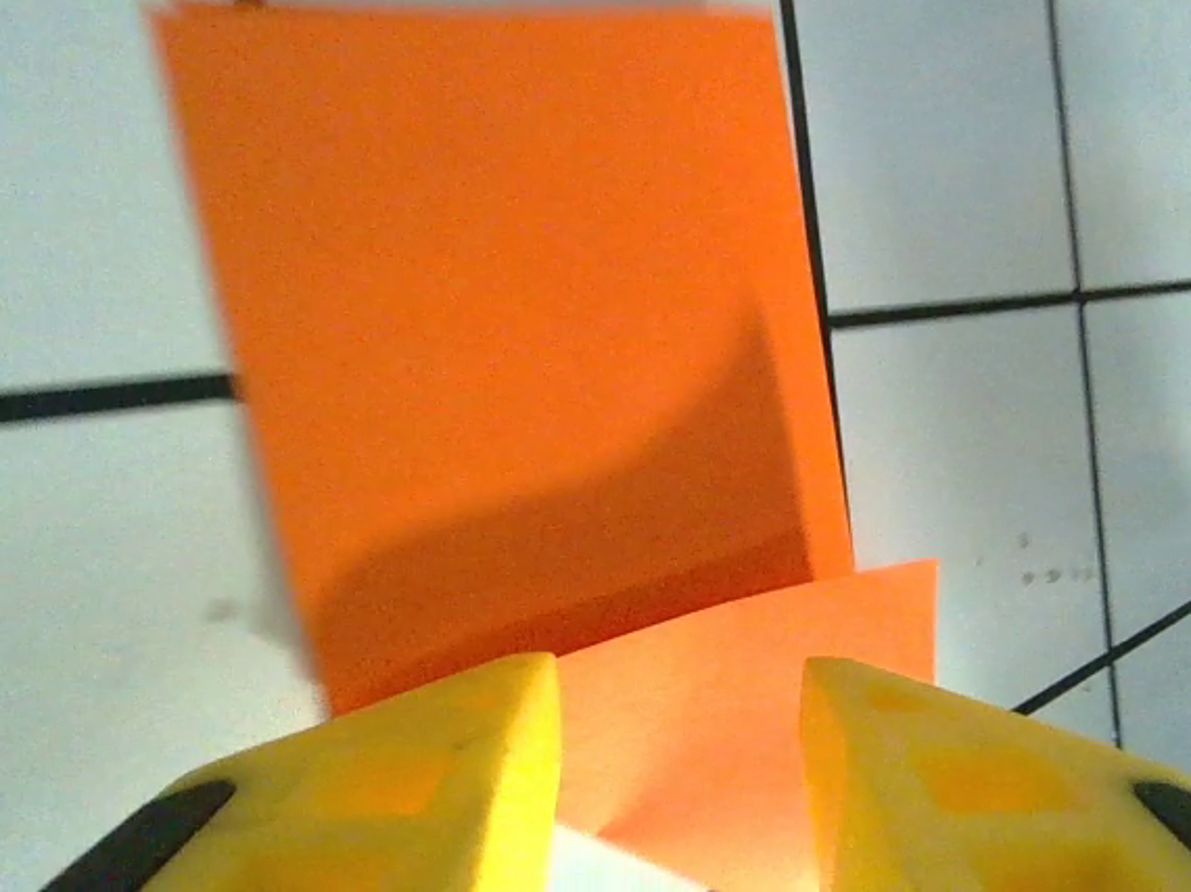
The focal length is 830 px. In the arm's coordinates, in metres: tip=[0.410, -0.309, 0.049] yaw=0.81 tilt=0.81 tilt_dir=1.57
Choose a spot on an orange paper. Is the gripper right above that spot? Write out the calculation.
Orange paper: pixel (508, 249)
Going straight down, the gripper lands at: (519, 633)
Error right in the picture ≈ -0.004 m
Error up in the picture ≈ 0.059 m
Picture right, in the arm's axes = (cos(yaw), sin(yaw)) = (cos(0.81), sin(0.81)) = (0.689, 0.724)
Picture up, in the arm's axes = (-sin(yaw), cos(yaw)) = (-0.724, 0.689)
Move = error right · picture right + error up · picture up = -0.004 · (0.689, 0.724) + 0.059 · (-0.724, 0.689) = (-0.045, 0.038) m
Target = tip + move = (0.410, -0.309) + (-0.045, 0.038) = (0.365, -0.271) m
Distance to move = √((-0.045)² + 0.038²) = 0.059 m
Lined up (within 0.02 m)? 0.059 ≥ 0.02, so no
